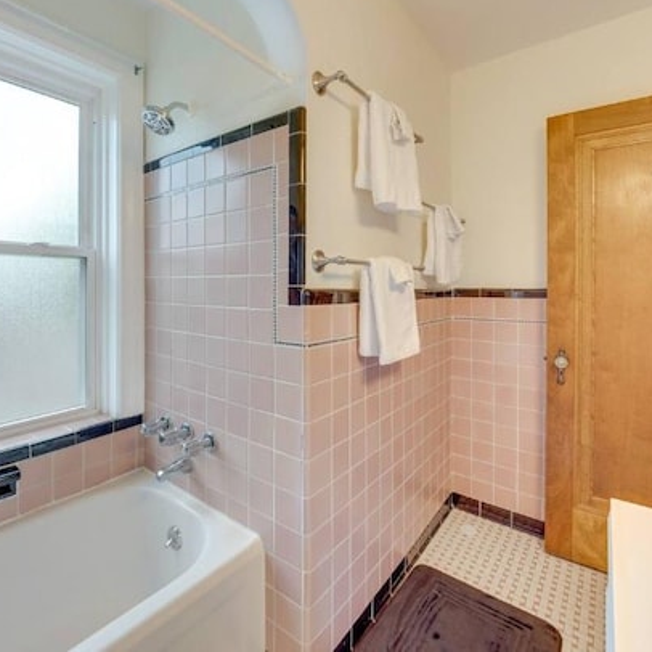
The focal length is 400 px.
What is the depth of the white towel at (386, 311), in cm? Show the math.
Endpoints: (389, 256), (389, 365)
True size ~ 37.0 cm
Size in the image = 365 - 256 = 109 px
Distance from the camera = focal length * true size / size in the image = 400 * 37.0 / 109 = 135.8 cm
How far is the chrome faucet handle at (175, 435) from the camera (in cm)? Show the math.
Endpoints: (158, 442), (191, 427)
True size ~ 14.0 cm
Size in the image = sqrt((191 - 158)**2 + (442 - 427)**2) = 36 px
Distance from the camera = focal length * true size / size in the image = 400 * 14.0 / 36 = 155.6 cm
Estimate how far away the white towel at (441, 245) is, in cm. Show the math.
Endpoints: (446, 205), (440, 286)
True size ~ 37.4 cm
Size in the image = sqrt((446 - 440)**2 + (286 - 205)**2) = 81 px
Distance from the camera = focal length * true size / size in the image = 400 * 37.4 / 81 = 184.7 cm
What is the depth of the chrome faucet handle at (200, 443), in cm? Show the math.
Endpoints: (181, 451), (215, 439)
True size ~ 12.9 cm
Size in the image = sqrt((215 - 181)**2 + (451 - 439)**2) = 36 px
Distance from the camera = focal length * true size / size in the image = 400 * 12.9 / 36 = 143.3 cm
